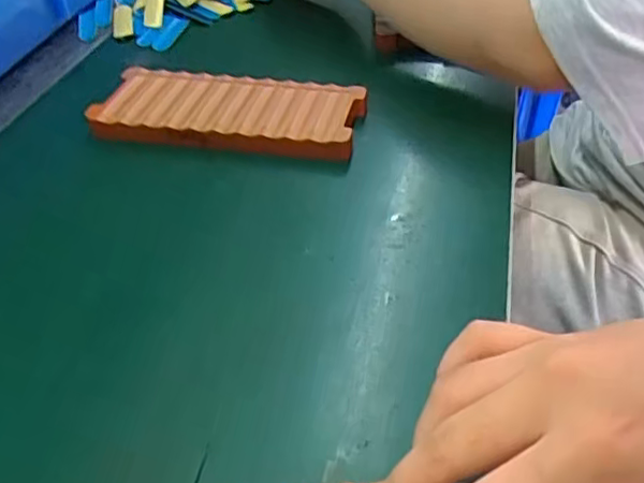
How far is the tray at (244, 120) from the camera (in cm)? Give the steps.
Edge pixels: (85, 109), (353, 131)
Real span ~ 18.6 cm
Span in pixels = sqrt((353 - 85)**2 + (131 - 109)**2) = 269 px
Focal length ~ 680 px
Depth = focal length * real span / span in pixels = 680 * 18.6 / 269 = 47.0 cm
